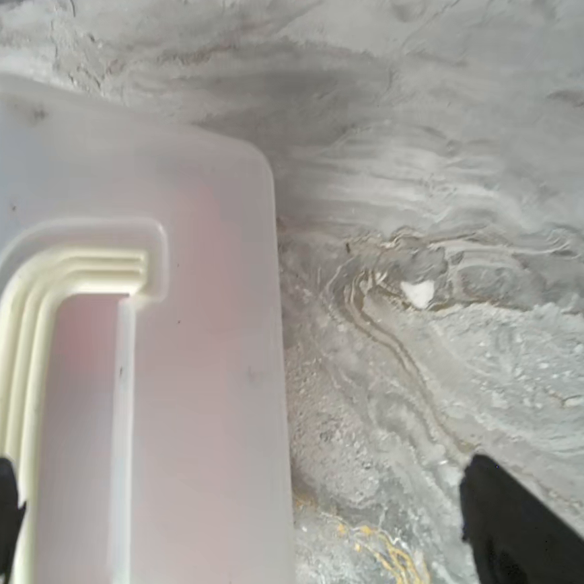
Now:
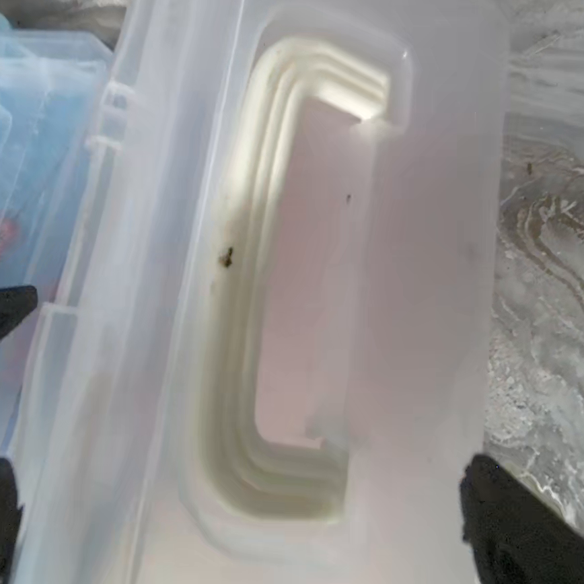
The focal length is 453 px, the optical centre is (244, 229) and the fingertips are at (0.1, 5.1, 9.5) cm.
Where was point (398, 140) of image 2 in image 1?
[160, 308]
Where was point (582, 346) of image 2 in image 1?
[408, 402]
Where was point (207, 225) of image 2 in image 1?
out of view
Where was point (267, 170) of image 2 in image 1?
[22, 387]
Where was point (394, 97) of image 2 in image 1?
[153, 270]
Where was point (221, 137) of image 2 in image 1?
out of view
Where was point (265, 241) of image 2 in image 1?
[27, 449]
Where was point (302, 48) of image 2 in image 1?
[48, 261]
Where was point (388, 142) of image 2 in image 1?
[149, 313]
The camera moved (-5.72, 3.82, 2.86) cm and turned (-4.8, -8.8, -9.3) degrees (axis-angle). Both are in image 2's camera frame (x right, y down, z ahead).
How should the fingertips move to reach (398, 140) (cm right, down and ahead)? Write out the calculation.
Same point in image 1: (160, 308)
Lens distortion: small
With the camera's turn undone = (160, 308) rotated by (4.8, 8.8, 9.3) degrees = (222, 260)
Parallax in x = 222 - 398 = -176 px
Pixels from centre = 222 - 244 = -22 px
Depth = (focal length * move right - pixels from centre * move ahead) / parallax = (453 * (-5.72) - (-22) * 2.86) / (-176) = (-2591.16 - (-62.92)) / (-176) = -2528.24 / (-176) = 14.4 cm
Right of the camera: about 4.9 cm
Down from the camera: about -2.6 cm
Offset = (right, down, depth) - fingertips = (4.9, -2.6, 14.4) - (0.1, 5.1, 9.5) = (4.8, -7.7, 4.9) cm
Between the fingers? no
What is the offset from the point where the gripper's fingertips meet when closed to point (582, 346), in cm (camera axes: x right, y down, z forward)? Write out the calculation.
Same point in image 1: (408, 402)
Lens distortion: small
With the camera's turn undone = (408, 402) rotated by (4.8, 8.8, 9.3) degrees = (456, 400)
Parallax in x = 456 - 582 = -126 px
Pixels from centre = 456 - 244 = 212 px
Depth = (focal length * move right - pixels from centre * move ahead) / parallax = (453 * (-5.72) - 212 * 2.86) / (-126) = (-2591.16 - 606.32) / (-126) = -3197.48 / (-126) = 25.4 cm
Right of the camera: about 19.1 cm
Down from the camera: about 6.2 cm
Offset = (right, down, depth) - fingertips = (19.1, 6.2, 25.4) - (0.1, 5.1, 9.5) = (19.0, 1.1, 15.9) cm
Between the fingers? no
